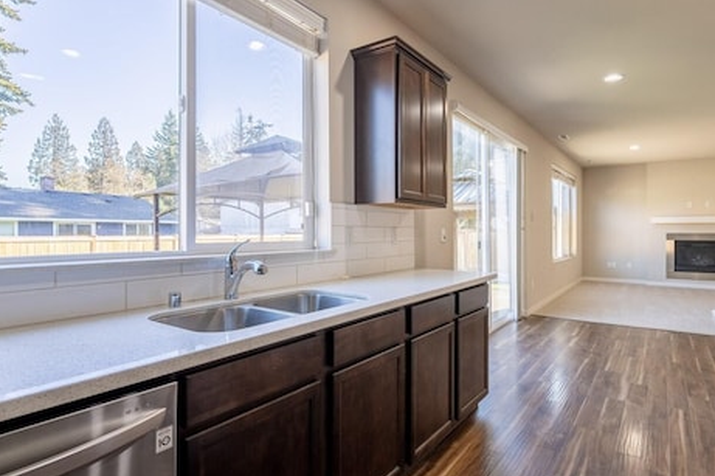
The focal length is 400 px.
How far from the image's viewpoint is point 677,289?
24.9 feet

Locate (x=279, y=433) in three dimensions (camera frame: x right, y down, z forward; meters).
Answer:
(-0.23, 0.61, 1.31)

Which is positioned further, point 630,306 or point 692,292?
point 692,292

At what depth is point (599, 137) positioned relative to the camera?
19.9 feet

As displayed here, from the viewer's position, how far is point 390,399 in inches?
70.4

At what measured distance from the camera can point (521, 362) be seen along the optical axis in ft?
12.1

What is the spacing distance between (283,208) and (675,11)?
2.96 metres

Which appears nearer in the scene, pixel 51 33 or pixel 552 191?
pixel 51 33

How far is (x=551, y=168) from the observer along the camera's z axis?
672 centimetres

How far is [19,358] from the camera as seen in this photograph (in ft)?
3.41

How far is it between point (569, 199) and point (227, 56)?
26.9ft

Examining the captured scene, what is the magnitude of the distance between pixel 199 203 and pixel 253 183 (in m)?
0.33

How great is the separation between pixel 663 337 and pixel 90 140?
17.9 ft

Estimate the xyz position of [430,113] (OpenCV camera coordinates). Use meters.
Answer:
(0.50, -0.84, 2.68)

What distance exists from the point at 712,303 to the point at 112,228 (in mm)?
8258

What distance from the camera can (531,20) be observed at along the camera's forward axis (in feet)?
9.17

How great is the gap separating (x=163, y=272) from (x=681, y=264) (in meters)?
9.81

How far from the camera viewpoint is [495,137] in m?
4.58

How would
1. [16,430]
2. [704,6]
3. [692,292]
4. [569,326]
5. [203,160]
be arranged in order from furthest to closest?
[692,292]
[569,326]
[704,6]
[203,160]
[16,430]

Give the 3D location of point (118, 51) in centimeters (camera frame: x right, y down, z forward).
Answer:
(-92, -73, 167)

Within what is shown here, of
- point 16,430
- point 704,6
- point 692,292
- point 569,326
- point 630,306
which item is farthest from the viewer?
point 692,292

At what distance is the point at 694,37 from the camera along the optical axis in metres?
2.87

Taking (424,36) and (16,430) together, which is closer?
(16,430)
